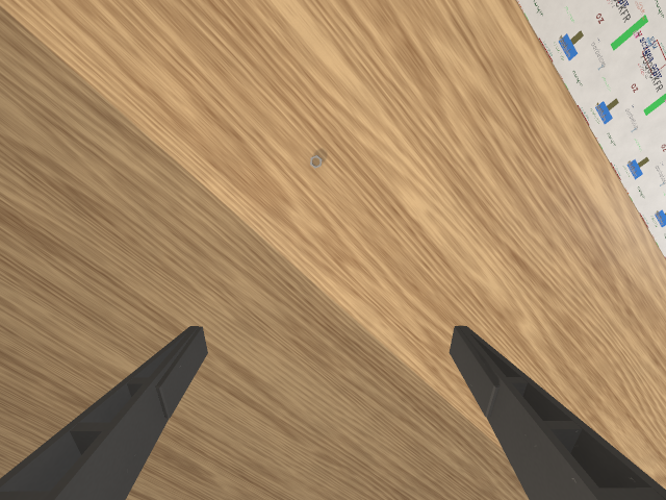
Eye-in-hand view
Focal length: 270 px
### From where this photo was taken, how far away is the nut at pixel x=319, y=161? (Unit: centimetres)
Close to 23.8 centimetres.

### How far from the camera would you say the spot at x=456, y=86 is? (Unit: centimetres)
Estimated at 22.1 centimetres.

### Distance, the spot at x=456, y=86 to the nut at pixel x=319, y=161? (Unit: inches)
Estimated: 4.9 inches.

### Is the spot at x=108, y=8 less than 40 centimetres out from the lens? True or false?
True.

